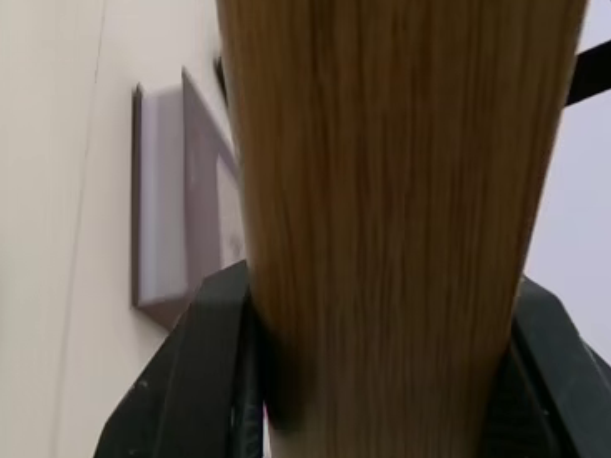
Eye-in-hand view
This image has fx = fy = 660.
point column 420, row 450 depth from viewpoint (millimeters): 84
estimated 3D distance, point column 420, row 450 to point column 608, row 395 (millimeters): 27
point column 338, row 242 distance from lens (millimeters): 66
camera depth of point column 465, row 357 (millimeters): 73
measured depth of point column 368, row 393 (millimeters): 78
